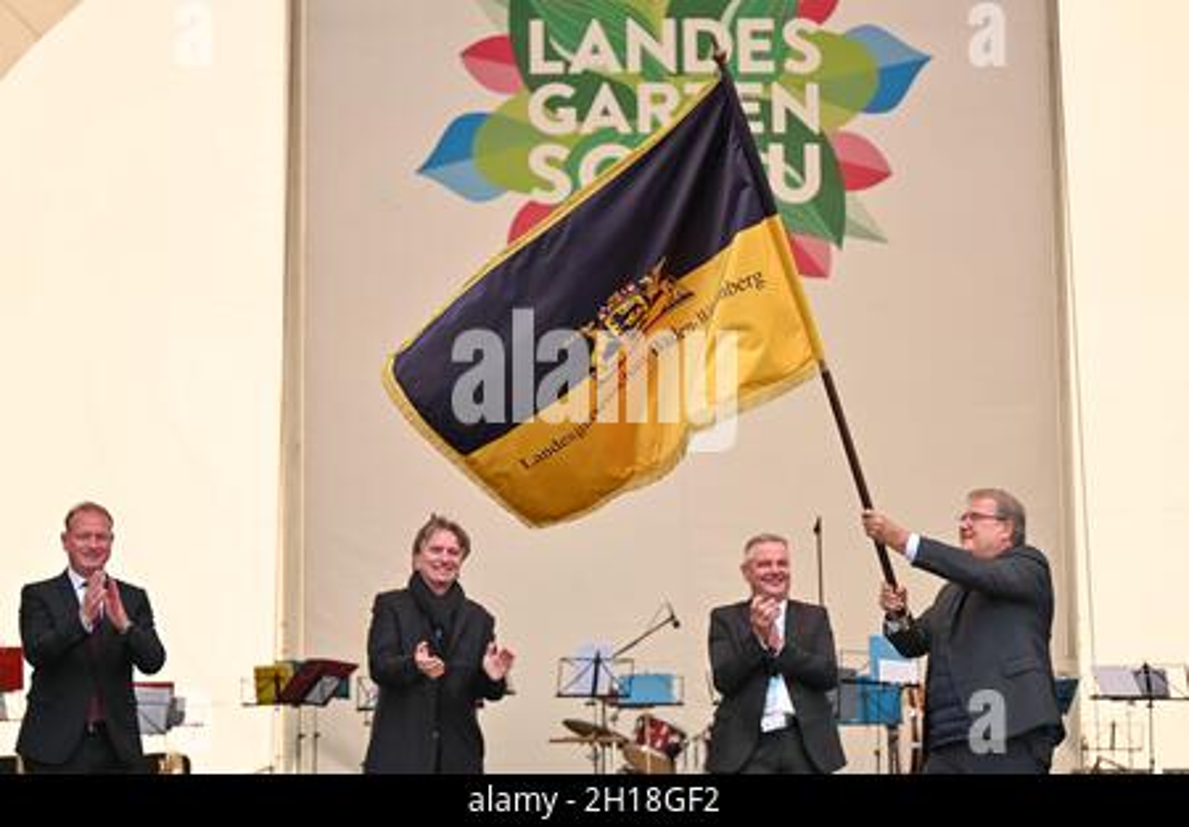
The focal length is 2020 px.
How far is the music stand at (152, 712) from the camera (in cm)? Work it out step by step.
Edge pixels: (154, 681), (154, 735)
Real size ≈ 28.8 cm
Apparent size = 735 − 681 = 54 px
Distance from the camera = focal length × real size ÷ apparent size = 2020 × 28.8 ÷ 54 = 1077.3 cm
